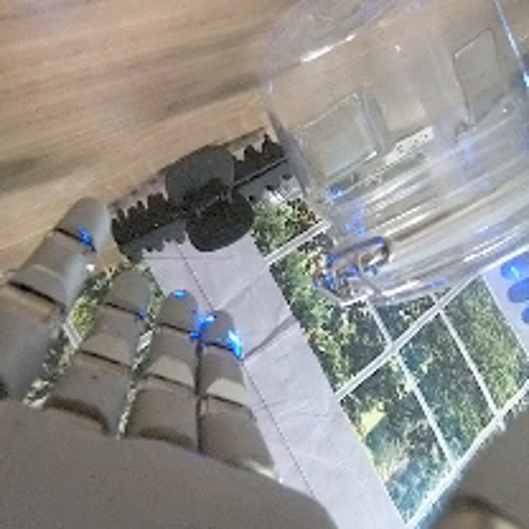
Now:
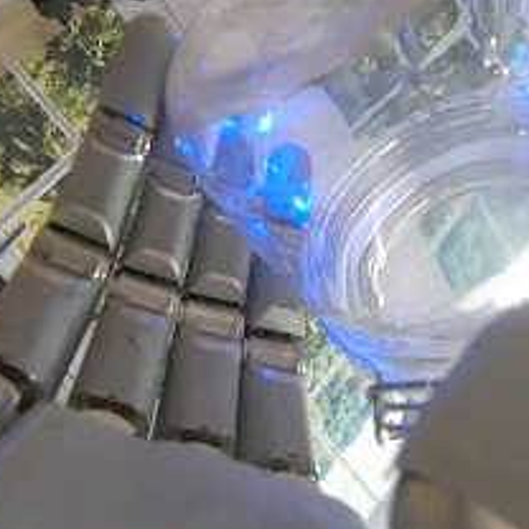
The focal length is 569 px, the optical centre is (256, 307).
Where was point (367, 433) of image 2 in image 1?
out of view
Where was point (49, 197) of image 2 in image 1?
hidden
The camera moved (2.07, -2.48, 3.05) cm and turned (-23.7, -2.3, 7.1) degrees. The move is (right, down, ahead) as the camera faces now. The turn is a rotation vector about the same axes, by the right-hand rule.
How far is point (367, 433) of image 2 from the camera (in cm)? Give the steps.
In image 1: out of view, so can't triangulate
Estimated depth ≈ 78.7 cm
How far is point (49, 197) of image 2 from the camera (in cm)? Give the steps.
In image 1: hidden, so can't triangulate
Estimated depth ≈ 56.9 cm
